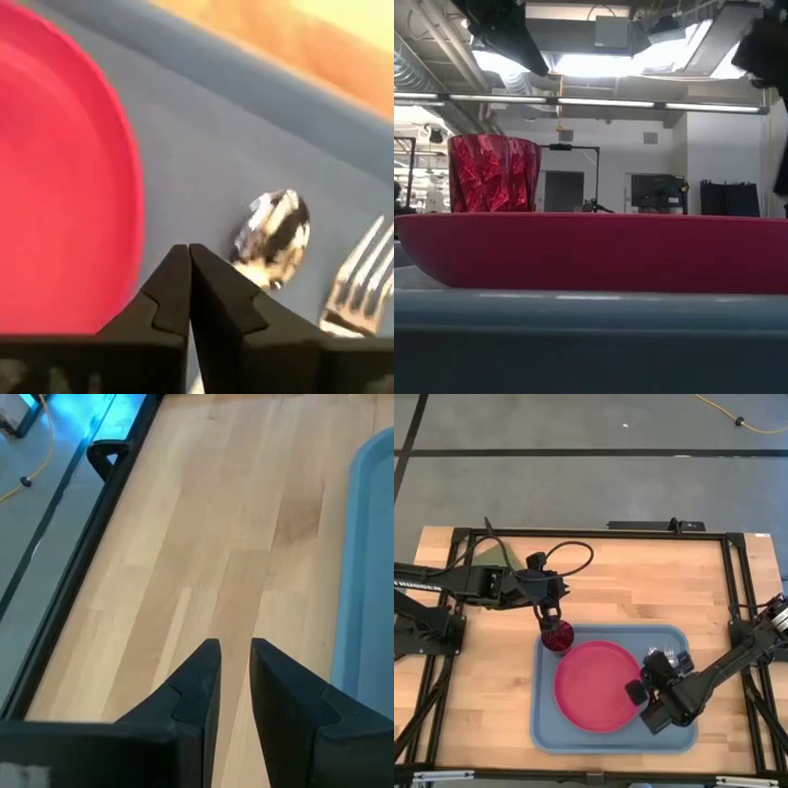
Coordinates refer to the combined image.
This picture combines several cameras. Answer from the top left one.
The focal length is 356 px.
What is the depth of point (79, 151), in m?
0.185
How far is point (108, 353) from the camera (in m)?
0.033
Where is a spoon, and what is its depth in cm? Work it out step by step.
Pixel: (271, 232)
Edge pixels: (245, 224), (303, 249)
Apparent size = sqrt((303 - 245)**2 + (249 - 224)**2) = 63 px
Real size ~ 2.9 cm
Depth = focal length * real size / apparent size = 356 * 2.9 / 63 = 16.4 cm
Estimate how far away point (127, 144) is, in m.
0.176
